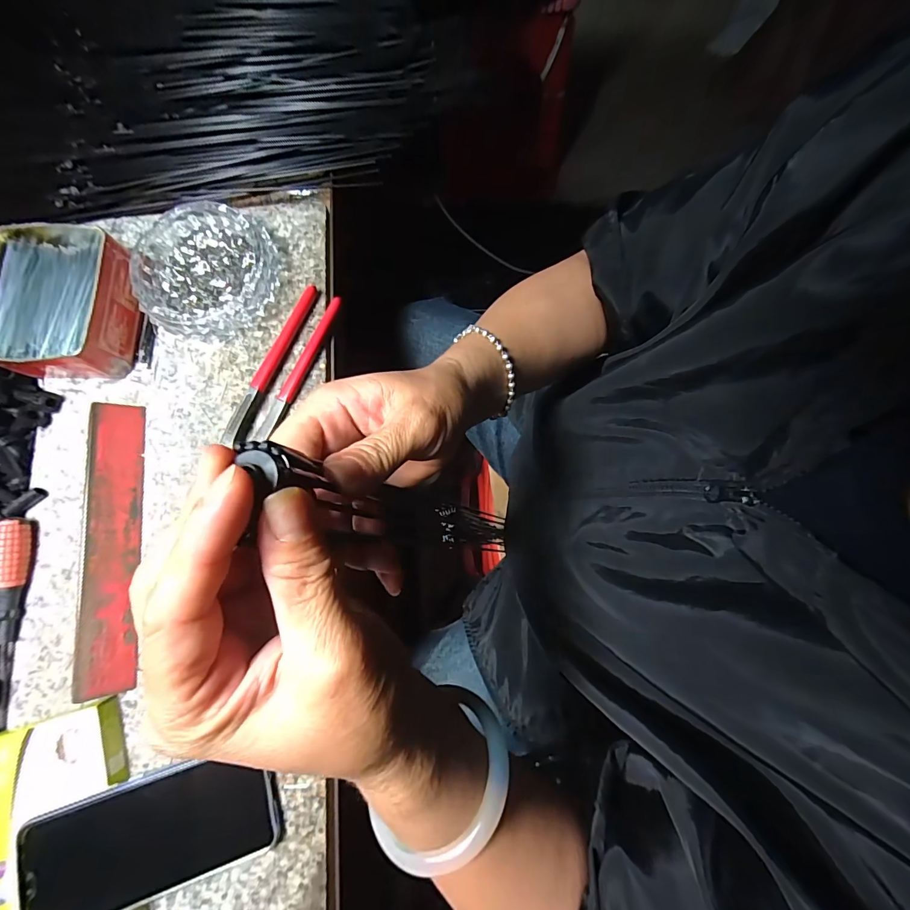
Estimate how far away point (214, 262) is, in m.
0.353
